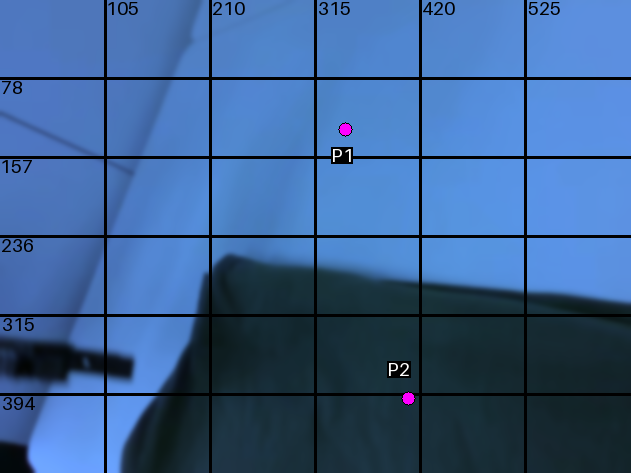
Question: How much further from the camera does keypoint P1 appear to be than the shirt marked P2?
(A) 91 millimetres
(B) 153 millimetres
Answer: (B) 153 millimetres

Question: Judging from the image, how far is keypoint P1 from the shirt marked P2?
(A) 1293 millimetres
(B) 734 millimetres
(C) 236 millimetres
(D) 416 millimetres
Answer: (C) 236 millimetres

